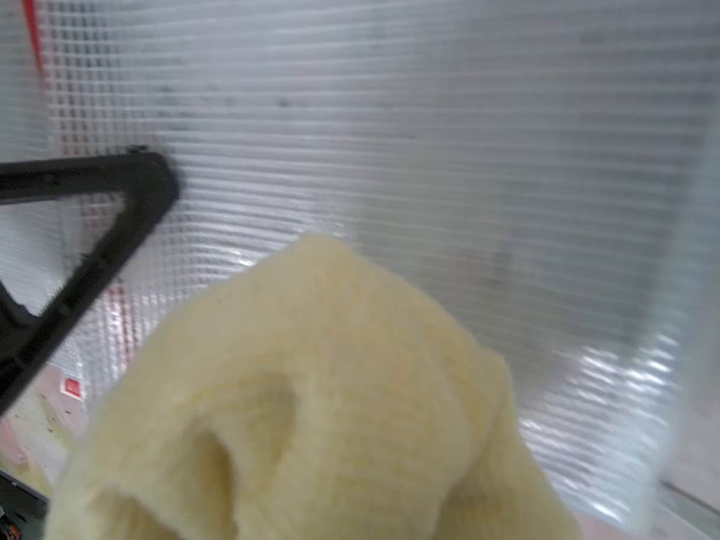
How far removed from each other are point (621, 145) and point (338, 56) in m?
0.062

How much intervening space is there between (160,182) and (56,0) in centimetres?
6.3

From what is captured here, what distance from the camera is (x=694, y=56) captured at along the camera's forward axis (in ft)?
0.257

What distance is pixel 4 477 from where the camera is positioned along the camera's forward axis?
287 mm

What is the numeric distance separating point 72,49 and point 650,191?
0.160 metres

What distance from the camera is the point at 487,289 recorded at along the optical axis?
106 mm

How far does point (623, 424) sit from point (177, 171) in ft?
0.456

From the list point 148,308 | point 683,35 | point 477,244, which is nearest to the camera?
point 683,35

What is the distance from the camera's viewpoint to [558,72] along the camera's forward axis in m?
0.084

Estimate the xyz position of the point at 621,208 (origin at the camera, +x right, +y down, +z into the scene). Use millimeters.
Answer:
(53, -12, 91)

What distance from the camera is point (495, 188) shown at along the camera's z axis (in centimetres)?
9.6

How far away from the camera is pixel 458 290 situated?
0.109m

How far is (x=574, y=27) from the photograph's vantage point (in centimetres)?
8.1

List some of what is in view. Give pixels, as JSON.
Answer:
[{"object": "fluffy yellow cloth", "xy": [299, 434]}]

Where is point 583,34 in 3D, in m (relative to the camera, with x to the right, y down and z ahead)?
(0.041, -0.041, 0.081)

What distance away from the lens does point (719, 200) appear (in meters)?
0.086

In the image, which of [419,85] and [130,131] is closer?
[419,85]

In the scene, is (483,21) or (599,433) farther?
(599,433)
